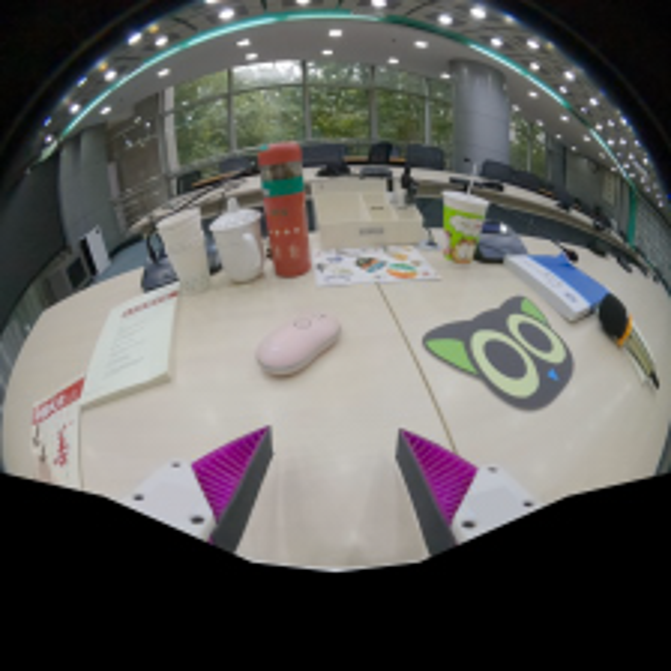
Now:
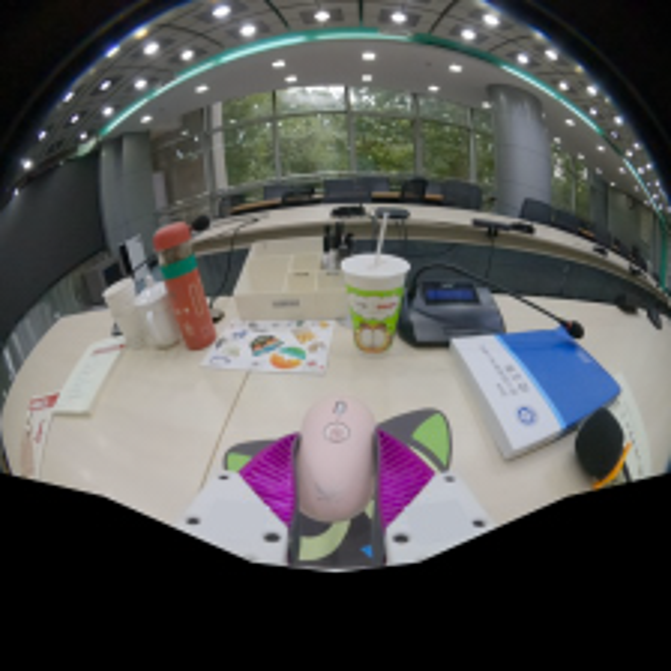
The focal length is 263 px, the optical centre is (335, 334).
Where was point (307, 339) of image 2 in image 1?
[404, 258]
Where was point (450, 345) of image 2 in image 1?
[505, 261]
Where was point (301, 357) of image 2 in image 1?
[413, 270]
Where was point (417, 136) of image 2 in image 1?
[373, 105]
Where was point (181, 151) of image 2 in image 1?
[130, 140]
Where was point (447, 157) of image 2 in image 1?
[397, 122]
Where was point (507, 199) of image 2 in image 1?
[465, 160]
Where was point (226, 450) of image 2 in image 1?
[421, 340]
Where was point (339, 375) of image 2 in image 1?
[452, 279]
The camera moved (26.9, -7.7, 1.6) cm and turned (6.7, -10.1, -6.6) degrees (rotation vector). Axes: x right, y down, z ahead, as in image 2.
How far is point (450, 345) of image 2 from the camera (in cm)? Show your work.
Same point in image 1: (505, 261)
Lens distortion: too large to triangulate
Depth ≈ 37.8 cm
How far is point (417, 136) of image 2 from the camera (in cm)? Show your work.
Same point in image 1: (373, 105)
Lens distortion: too large to triangulate
Depth ≈ 375.5 cm
